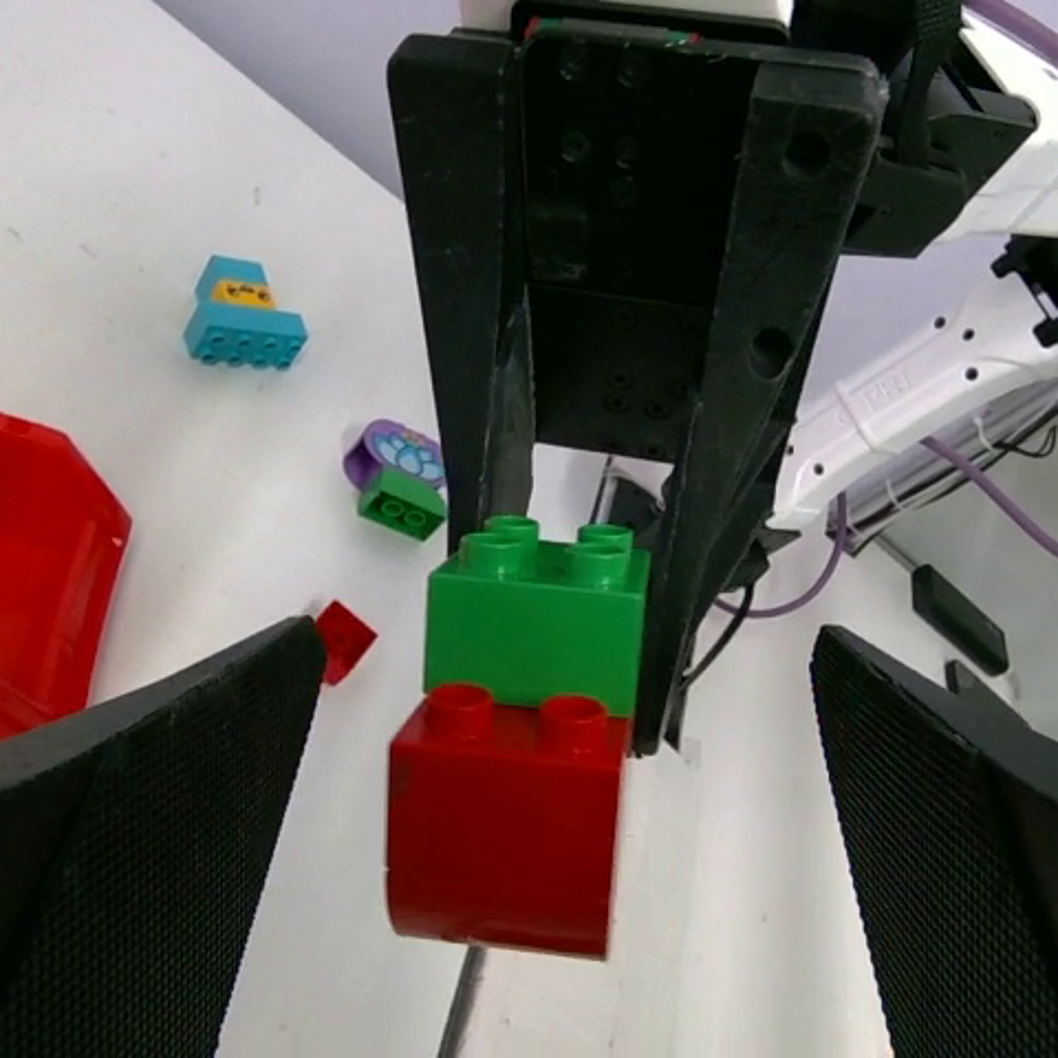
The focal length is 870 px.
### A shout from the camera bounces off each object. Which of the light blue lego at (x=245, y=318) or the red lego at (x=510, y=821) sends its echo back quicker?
the red lego

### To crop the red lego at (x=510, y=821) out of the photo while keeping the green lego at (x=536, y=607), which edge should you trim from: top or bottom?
bottom

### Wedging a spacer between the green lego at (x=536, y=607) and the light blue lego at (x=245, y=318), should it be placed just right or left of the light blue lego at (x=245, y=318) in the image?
right

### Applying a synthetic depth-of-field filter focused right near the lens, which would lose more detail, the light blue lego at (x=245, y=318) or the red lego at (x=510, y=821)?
the light blue lego

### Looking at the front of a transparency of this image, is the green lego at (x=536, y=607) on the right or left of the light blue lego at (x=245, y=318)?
right

